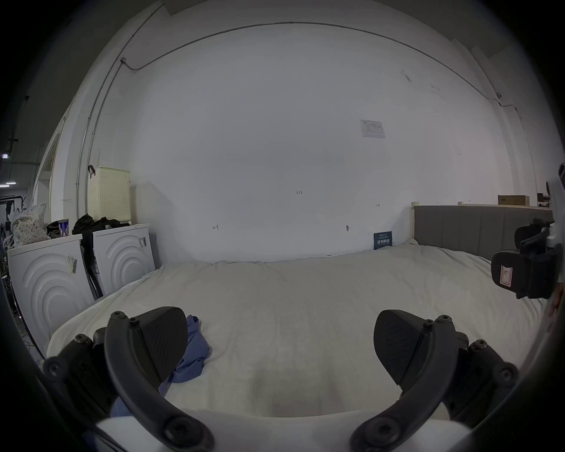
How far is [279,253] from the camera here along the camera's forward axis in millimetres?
1200

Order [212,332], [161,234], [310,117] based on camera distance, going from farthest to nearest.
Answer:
[161,234] > [310,117] > [212,332]

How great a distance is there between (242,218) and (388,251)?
1063 millimetres

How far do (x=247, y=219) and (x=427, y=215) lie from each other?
1313 mm

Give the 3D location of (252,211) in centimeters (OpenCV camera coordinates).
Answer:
(-21.6, -11.1, 118.2)

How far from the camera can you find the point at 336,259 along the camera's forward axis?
3.383 ft

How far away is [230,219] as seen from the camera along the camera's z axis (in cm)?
119.2

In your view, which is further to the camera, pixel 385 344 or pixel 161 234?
pixel 161 234

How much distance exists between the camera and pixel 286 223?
46.61 inches

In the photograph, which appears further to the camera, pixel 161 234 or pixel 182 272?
pixel 161 234

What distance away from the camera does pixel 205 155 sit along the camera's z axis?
1147 millimetres

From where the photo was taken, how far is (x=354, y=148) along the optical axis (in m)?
1.123

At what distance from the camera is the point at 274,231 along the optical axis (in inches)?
46.84

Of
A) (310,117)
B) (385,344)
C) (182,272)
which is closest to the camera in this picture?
(385,344)

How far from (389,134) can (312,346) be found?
156.4cm

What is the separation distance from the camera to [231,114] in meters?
1.105

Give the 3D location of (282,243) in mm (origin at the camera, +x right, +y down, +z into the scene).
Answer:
(-1, 119, 1195)

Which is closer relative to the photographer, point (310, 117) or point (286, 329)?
point (286, 329)

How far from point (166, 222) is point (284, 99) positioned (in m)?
1.399

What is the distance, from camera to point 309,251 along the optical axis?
1195 mm

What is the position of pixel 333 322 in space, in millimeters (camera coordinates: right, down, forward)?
(148, 278, 420)

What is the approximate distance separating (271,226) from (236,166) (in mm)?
517

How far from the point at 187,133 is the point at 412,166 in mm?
1951
